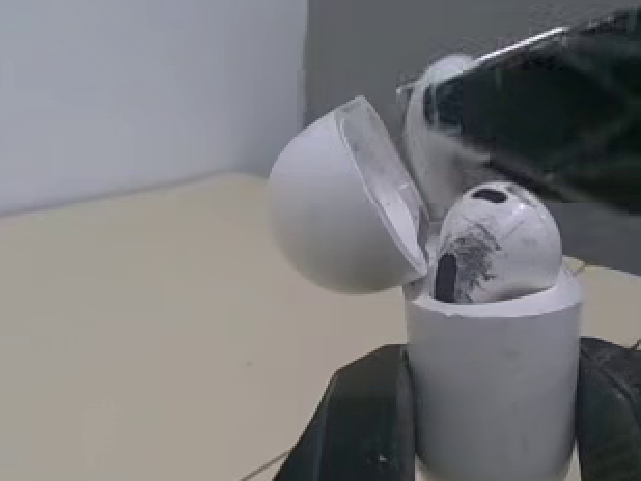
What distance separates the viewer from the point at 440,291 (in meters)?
0.086

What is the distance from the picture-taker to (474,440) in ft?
0.269

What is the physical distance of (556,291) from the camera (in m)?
0.084

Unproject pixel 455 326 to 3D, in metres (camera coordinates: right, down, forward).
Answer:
(0.014, 0.009, 0.082)

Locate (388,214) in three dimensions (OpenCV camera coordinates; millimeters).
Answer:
(7, -3, 86)

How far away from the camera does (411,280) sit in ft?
0.295

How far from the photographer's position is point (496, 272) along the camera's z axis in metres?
0.084

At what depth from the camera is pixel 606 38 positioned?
0.101 metres

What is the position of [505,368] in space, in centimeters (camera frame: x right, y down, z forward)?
(1.9, 1.3, 8.1)

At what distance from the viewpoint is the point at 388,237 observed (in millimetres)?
86

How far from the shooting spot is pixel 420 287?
88 millimetres

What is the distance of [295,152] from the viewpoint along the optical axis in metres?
0.093
